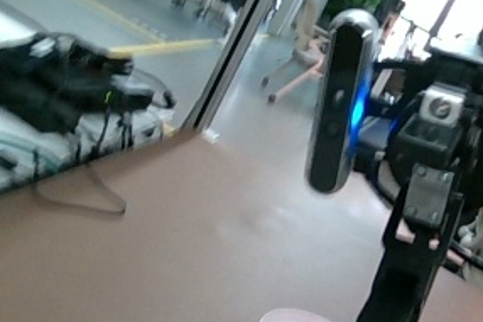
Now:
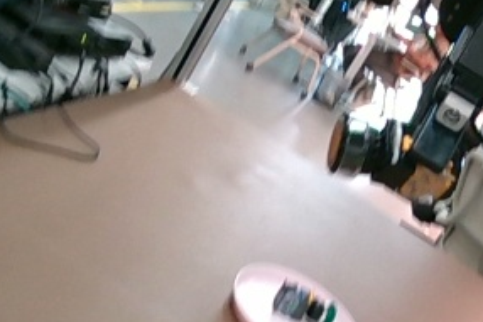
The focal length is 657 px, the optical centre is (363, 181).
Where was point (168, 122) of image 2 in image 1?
[190, 171]
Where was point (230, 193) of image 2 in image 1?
[252, 238]
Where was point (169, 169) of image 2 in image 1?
[193, 219]
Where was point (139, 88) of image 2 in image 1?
[161, 140]
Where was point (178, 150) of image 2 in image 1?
[200, 200]
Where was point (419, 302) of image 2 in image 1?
out of view
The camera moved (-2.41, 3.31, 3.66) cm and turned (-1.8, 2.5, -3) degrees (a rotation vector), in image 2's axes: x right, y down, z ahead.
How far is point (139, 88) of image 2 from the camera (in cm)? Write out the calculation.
Same point in image 1: (161, 140)
Lens distortion: small
Corrected for the turn = (161, 140) rotated by (1.8, -2.5, 3) degrees = (132, 107)
Disparity in y = 107 - 88 = 19 px
Pixels from centre = 107 - 181 = -74 px
Depth = (focal length * move down - pixels from centre * move ahead) / disparity = (657 * 3.31 - (-74) * 3.66) / 19 = (2174.67 - (-270.84)) / 19 = 2445.51 / 19 = 128.7 cm
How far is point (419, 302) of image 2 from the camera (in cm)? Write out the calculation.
Same point in image 1: out of view, so can't triangulate
Depth by eye ~ 117.3 cm
